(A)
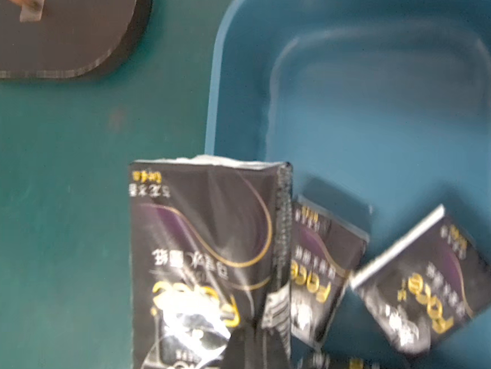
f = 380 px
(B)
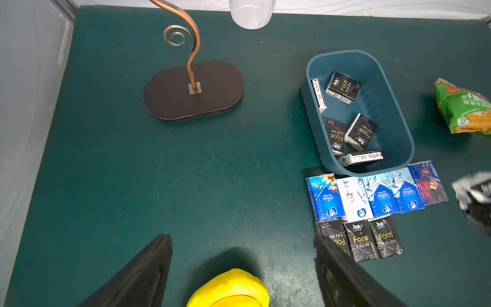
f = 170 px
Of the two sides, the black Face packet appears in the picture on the right.
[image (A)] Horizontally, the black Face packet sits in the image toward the right.
